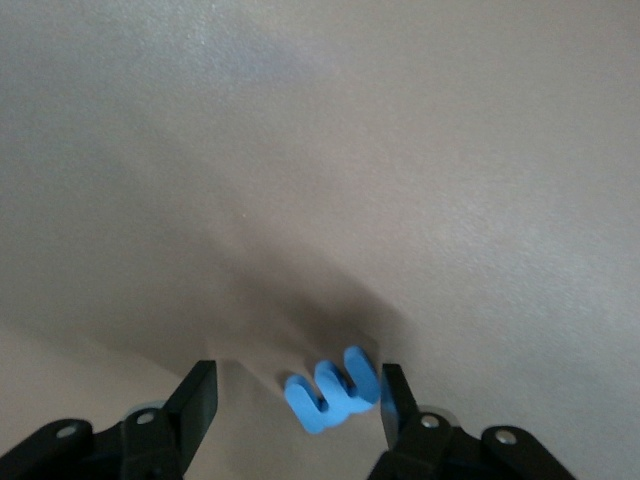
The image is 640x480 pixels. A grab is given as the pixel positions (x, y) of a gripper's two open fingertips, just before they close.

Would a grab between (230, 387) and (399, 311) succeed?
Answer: No

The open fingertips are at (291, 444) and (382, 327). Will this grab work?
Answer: Yes

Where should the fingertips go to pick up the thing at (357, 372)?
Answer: [[307, 342], [360, 431]]

